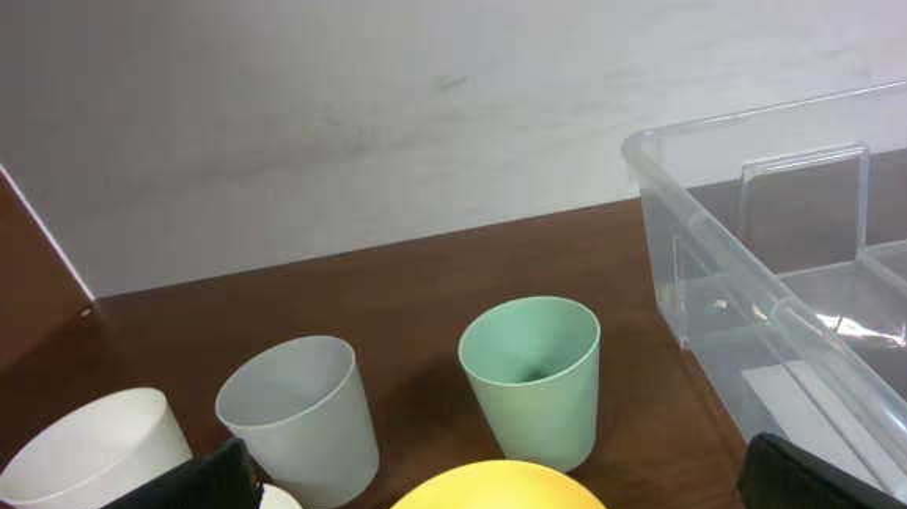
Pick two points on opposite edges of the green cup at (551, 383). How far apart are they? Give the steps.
True size ~ 6.7 cm
Edge pixels: (471, 381), (598, 385)
Apparent size = sqrt((598 - 471)**2 + (385 - 381)**2) = 127 px
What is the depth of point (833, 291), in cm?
39.2
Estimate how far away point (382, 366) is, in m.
0.42
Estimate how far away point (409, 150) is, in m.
0.59
